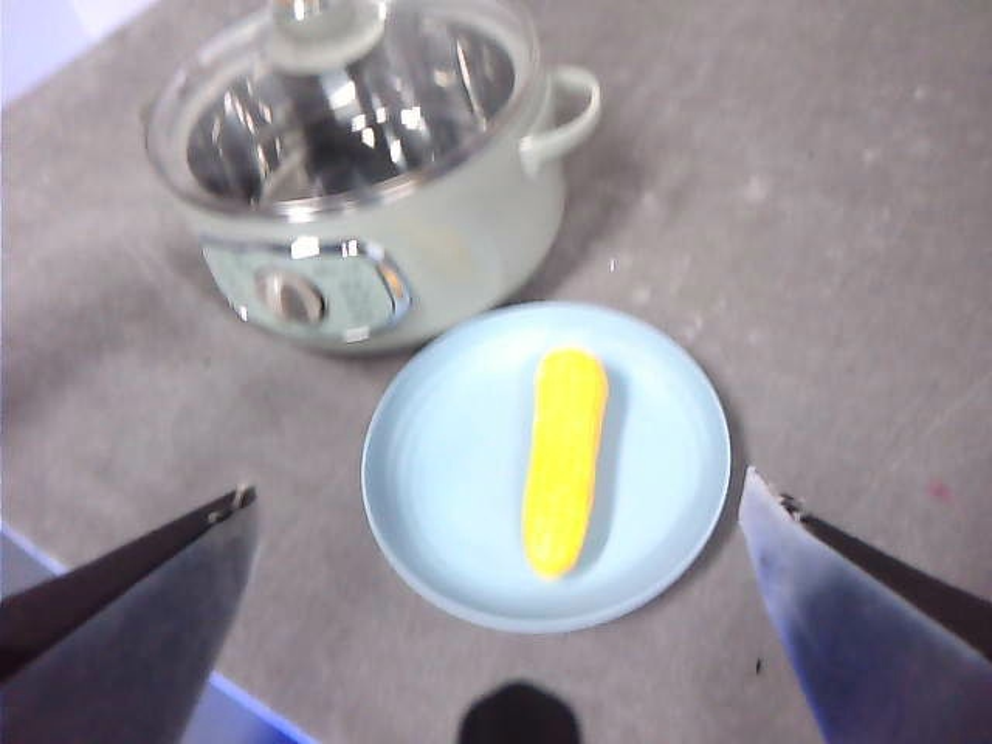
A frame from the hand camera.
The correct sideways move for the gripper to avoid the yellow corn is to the left.
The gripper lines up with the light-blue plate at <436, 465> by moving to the left.
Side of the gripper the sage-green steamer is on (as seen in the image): left
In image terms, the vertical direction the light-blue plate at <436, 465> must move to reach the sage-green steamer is up.
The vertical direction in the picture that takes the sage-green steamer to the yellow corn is down.
